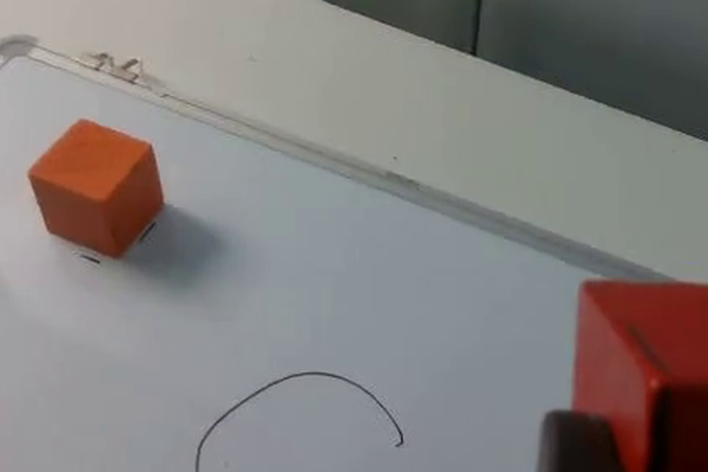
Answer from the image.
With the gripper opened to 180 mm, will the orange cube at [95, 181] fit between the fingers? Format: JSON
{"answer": true}
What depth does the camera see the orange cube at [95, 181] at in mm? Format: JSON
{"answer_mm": 567}
